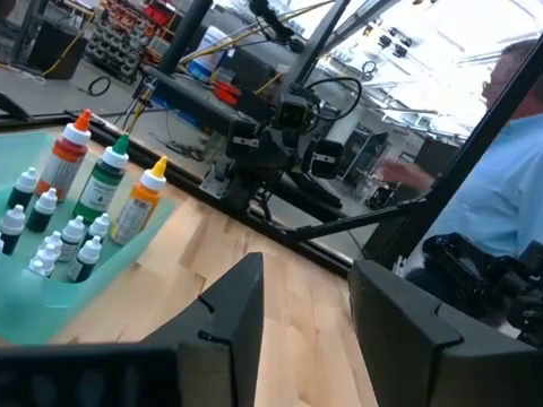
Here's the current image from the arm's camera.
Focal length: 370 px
**Is the surface at <445, 311> further away from the camera than the surface at <249, 132>?
A. No
B. Yes**
A. No

**Give the depth of the surface at <191, 257> relative to the camera.
A. 8.4in
B. 16.0in
C. 30.6in
D. 58.4in**
B. 16.0in

**What is the distance between the camera and the surface at <207, 321>?
A. 2.6in
B. 1.2in**
A. 2.6in

**What distance is there between the surface at <249, 132> and the surface at <140, 335>?
A. 22.0in
B. 14.2in
C. 9.2in**
B. 14.2in

**How far do you reckon the surface at <414, 315> is from the surface at <445, 311>, in inches?**
0.3in

**Determine whether the surface at <135, 355> is positioned farther from the camera than the surface at <140, 335>.
A. Yes
B. No**
B. No

**Can you estimate how far the surface at <191, 257> is from the surface at <135, 355>?
A. 6.7in
B. 15.1in
C. 10.0in**
B. 15.1in

**I want to know how far the surface at <414, 315> is from the camera.
A. 1.8in
B. 2.7in**
B. 2.7in

